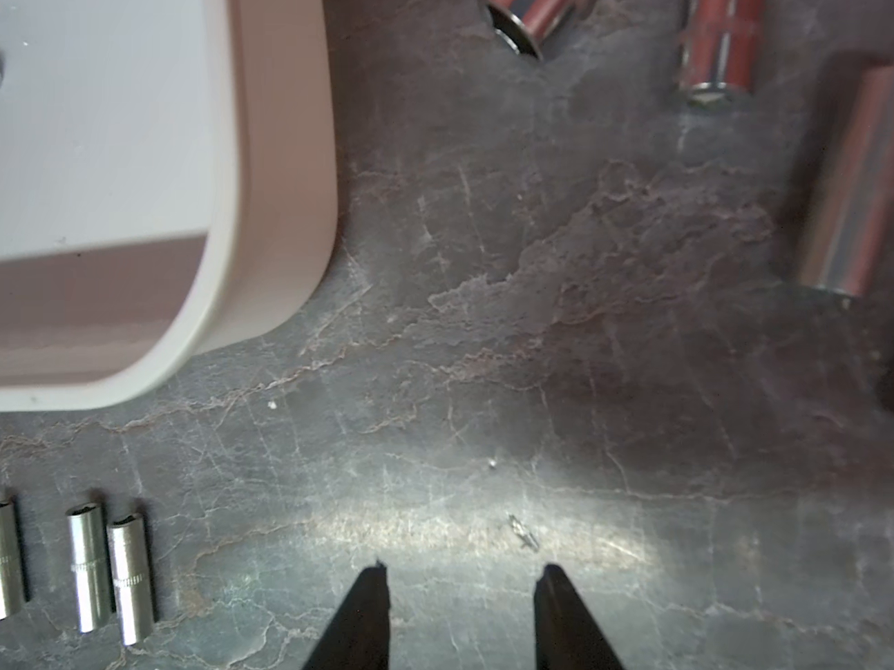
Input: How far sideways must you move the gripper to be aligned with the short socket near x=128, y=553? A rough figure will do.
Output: About 5 inches left.
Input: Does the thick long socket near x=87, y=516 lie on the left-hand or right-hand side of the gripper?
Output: Should be left.
